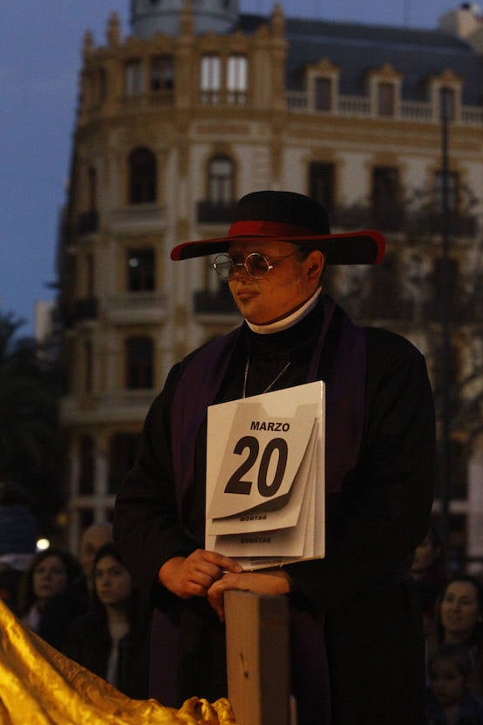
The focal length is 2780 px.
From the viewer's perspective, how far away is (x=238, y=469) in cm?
625

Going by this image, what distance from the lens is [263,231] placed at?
22.4ft

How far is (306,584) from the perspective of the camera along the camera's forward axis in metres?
6.19

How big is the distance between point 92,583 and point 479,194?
65.7 meters

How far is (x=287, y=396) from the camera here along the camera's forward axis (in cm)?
618

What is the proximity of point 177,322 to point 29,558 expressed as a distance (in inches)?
2301

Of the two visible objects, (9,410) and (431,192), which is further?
(9,410)

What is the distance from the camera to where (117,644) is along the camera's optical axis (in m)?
12.6

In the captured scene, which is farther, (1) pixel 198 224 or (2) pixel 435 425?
(1) pixel 198 224

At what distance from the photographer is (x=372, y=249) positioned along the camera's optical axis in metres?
6.95

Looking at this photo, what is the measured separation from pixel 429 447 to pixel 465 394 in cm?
6578

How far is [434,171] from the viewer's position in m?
78.8

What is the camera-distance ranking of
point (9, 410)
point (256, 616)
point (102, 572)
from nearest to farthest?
point (256, 616) → point (102, 572) → point (9, 410)

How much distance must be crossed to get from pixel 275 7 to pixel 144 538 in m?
72.3

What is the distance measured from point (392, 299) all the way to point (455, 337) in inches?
405

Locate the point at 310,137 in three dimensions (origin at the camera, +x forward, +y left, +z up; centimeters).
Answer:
(7738, -191, 626)

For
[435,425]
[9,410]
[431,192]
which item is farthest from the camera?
[9,410]

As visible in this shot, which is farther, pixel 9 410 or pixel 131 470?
pixel 9 410

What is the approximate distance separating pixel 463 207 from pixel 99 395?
1218 cm

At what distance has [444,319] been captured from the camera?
4640 centimetres

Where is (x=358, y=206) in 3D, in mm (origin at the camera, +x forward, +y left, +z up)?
(67176, -2826, 3779)

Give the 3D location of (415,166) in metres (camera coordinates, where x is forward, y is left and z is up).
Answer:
(78.53, -4.91, 5.53)

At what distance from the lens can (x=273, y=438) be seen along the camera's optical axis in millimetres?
6163
